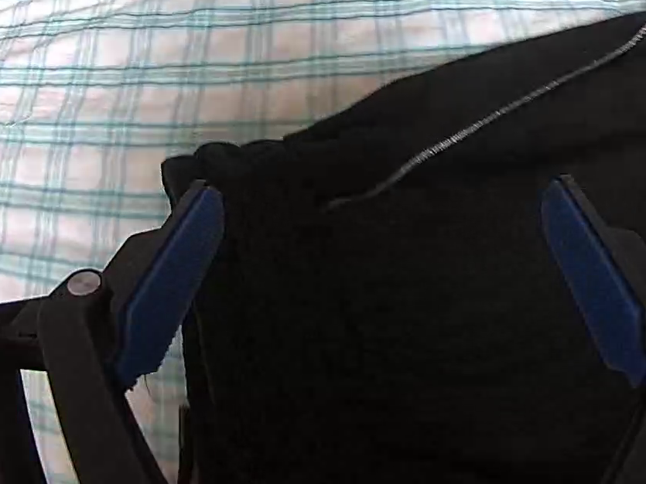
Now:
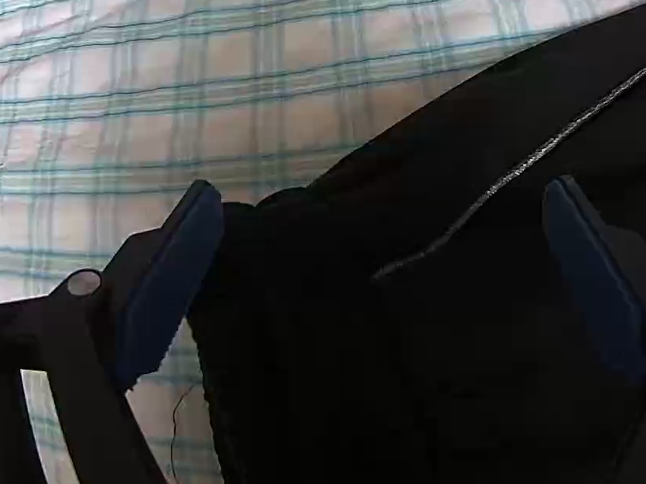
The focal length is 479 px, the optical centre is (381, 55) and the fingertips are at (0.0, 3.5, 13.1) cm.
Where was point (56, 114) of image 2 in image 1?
[79, 81]
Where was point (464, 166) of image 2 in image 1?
[401, 135]
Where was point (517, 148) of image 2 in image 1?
[449, 126]
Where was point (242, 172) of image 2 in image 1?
[230, 132]
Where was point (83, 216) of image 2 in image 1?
[96, 161]
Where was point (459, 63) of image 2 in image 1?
[409, 64]
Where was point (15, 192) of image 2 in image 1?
[37, 140]
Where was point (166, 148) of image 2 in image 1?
[171, 112]
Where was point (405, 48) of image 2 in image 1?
[368, 50]
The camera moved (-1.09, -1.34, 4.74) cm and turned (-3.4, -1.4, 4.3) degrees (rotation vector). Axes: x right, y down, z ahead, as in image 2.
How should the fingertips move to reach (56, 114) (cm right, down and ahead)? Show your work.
In image 1: (79, 81)
Lens distortion: too large to triangulate
Depth ≈ 17.2 cm
Right of the camera ≈ -14.1 cm
Down from the camera ≈ 2.6 cm
From the fingertips = (right, down, depth) - fingertips = (-14.1, 2.6, 17.2) - (0.0, 3.5, 13.1) = (-14.1, -0.9, 4.1) cm
Would closing now pinch that exact spot? no
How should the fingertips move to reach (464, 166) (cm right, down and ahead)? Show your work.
In image 1: (401, 135)
Lens distortion: small
With the camera's turn undone = (401, 135) rotated by (3.4, 1.4, -4.3) degrees = (417, 104)
Shift in y = 104 - 166 = -62 px
Pixels from centre = 104 - 55 = 49 px
Depth = (focal length · move down - pixels from centre · move ahead) / shift = (479 · (-1.34) - 49 · 4.74) / (-62) = (-641.86 - 232.26) / (-62) = -874.12 / (-62) = 14.1 cm
Right of the camera = (x - centre x) · depth / focal length = (464 - 381) · 14.1 / 479 = 2.4 cm
Down from the camera = (y - centre y) · depth / focal length = (166 - 55) · 14.1 / 479 = 3.3 cm
From the fingertips = (right, down, depth) - fingertips = (2.4, 3.3, 14.1) - (0.0, 3.5, 13.1) = (2.4, -0.2, 1.0) cm
Would closing now pinch that exact spot? maybe
